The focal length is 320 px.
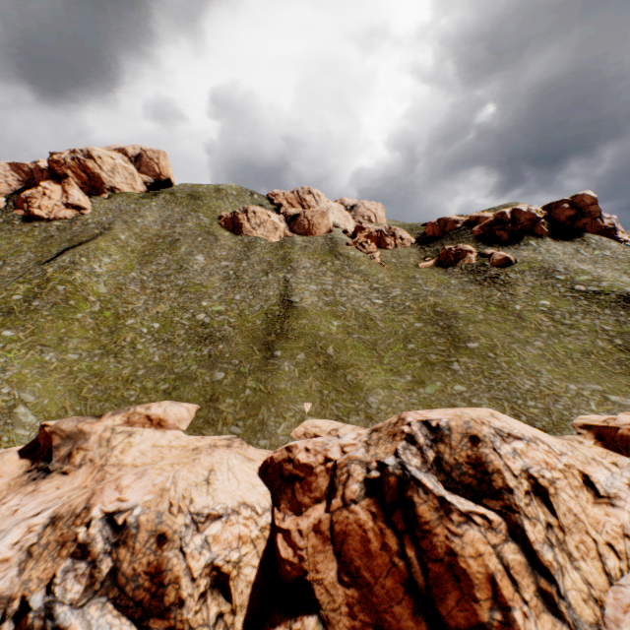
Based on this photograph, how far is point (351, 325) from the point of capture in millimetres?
39438

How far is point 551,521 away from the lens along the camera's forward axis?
582 inches

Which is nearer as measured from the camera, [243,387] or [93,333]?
[243,387]

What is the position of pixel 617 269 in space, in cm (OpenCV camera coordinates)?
(4303, -651, 4478)

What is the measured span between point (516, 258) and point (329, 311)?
31.7 metres

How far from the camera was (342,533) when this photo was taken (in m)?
15.4

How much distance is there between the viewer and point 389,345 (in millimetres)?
35844

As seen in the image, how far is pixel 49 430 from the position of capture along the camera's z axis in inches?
940

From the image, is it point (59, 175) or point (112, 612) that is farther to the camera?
point (59, 175)

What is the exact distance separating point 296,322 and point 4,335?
31.8m

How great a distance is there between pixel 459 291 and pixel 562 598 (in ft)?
122

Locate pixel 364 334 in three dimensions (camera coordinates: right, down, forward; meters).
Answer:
(5.96, 2.30, 37.75)

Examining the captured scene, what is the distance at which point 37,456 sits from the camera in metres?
23.7

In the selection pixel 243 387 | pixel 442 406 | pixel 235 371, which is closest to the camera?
pixel 442 406

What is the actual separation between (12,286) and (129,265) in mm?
14613

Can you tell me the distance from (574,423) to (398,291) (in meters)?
27.9

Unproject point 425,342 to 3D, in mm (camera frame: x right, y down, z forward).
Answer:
(12437, 3040, 35375)

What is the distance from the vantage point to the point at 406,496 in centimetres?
1515

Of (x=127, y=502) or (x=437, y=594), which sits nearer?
(x=437, y=594)

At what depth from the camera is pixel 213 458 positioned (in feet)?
62.6

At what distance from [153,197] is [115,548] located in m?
79.8

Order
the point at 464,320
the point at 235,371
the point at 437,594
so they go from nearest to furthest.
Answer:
the point at 437,594, the point at 235,371, the point at 464,320

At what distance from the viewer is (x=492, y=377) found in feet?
94.5
